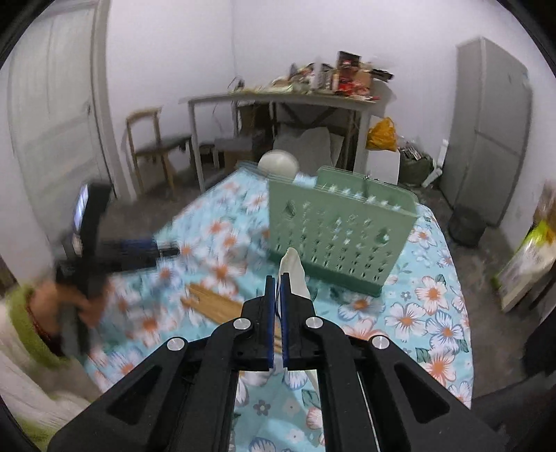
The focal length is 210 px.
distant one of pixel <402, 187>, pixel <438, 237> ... Pixel <402, 187>.
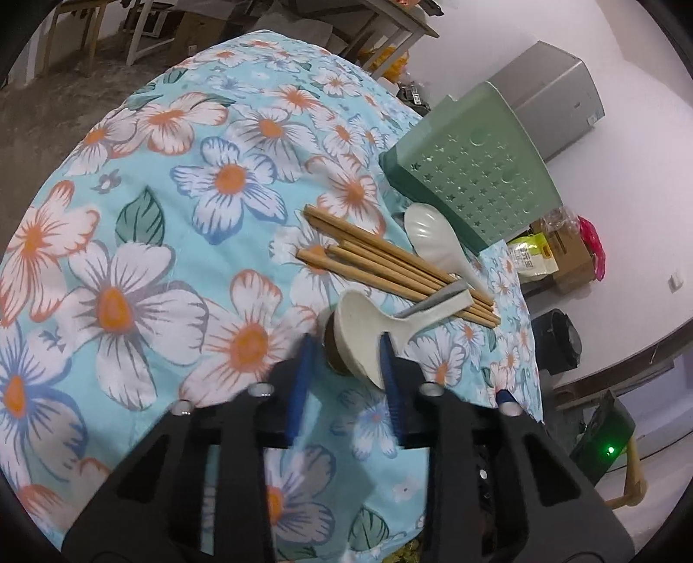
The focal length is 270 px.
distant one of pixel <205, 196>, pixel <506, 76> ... Pixel <506, 76>.
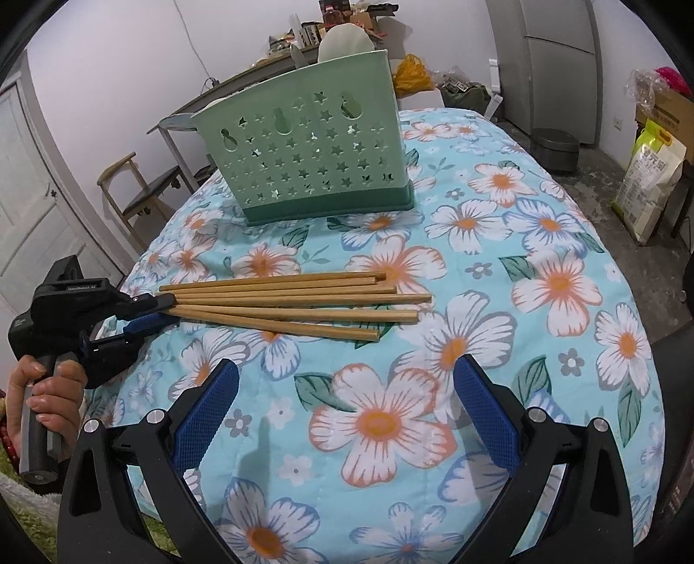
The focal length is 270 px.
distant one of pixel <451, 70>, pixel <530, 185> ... Pixel <451, 70>.
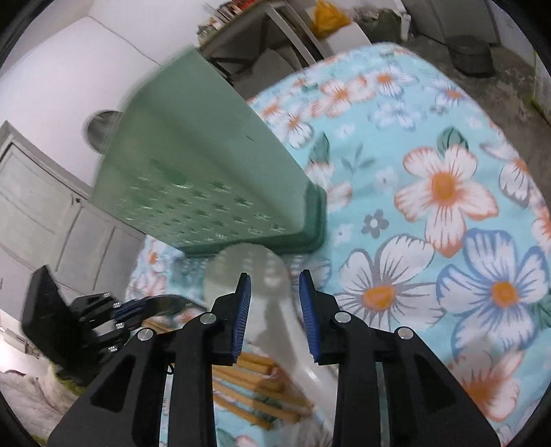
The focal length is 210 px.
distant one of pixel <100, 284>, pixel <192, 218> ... Pixel <100, 284>.
